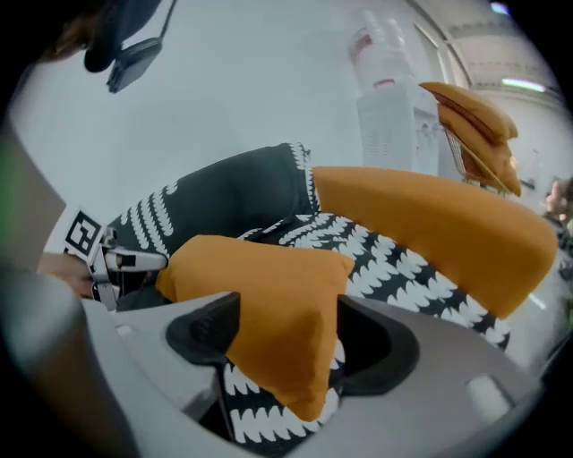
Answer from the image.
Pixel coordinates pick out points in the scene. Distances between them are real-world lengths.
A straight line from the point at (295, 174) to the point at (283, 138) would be 17.1 cm long.
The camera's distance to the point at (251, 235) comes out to 45.1 cm.
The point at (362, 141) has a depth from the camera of 56.3 cm.
